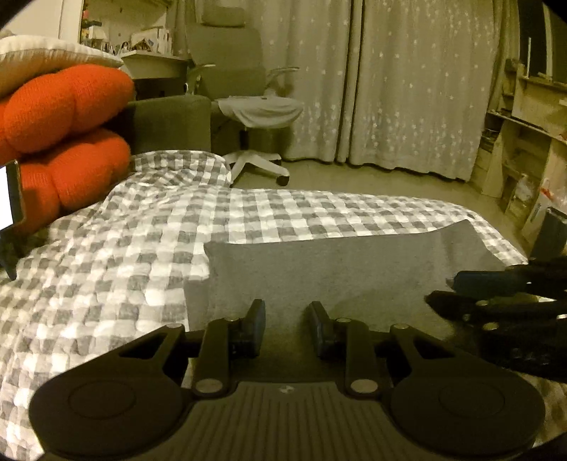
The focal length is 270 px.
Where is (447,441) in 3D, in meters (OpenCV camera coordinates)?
(0.034, 0.041, 0.036)

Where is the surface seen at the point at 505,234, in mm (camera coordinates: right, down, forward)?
(1347, -74, 1205)

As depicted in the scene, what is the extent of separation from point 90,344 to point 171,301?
0.072 meters

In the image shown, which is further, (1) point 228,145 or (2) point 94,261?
(1) point 228,145

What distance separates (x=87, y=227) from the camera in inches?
9.86

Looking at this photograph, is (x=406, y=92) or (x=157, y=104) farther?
(x=406, y=92)

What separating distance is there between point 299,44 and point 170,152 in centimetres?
142.6

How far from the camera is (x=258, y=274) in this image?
0.578ft

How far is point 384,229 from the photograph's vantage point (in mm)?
293

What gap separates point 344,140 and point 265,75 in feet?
2.258

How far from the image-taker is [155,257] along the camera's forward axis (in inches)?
8.51

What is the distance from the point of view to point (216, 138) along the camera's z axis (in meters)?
1.431

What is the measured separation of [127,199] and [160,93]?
1577 millimetres

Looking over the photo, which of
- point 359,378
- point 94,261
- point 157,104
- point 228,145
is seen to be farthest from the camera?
point 228,145

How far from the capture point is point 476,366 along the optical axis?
57 millimetres

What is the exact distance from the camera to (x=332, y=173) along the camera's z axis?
1652 millimetres

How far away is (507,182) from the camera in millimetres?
1555

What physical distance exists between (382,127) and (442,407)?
1.899m

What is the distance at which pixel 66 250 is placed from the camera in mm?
217

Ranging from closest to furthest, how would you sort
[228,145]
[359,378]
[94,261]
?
[359,378] → [94,261] → [228,145]

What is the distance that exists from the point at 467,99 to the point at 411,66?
1.796ft

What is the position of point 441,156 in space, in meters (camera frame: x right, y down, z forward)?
(1.207, -0.697, 1.707)

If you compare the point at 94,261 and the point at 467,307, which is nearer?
the point at 467,307
